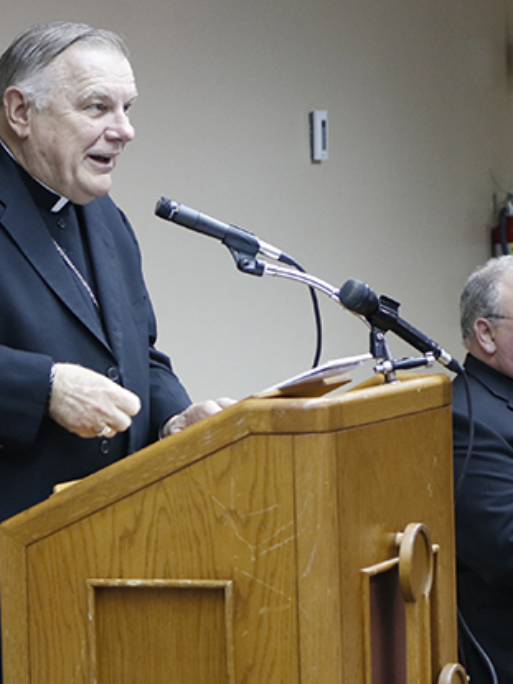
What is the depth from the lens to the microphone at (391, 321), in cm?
437.5
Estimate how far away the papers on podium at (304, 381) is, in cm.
435.5
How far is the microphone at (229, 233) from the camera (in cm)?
434.5
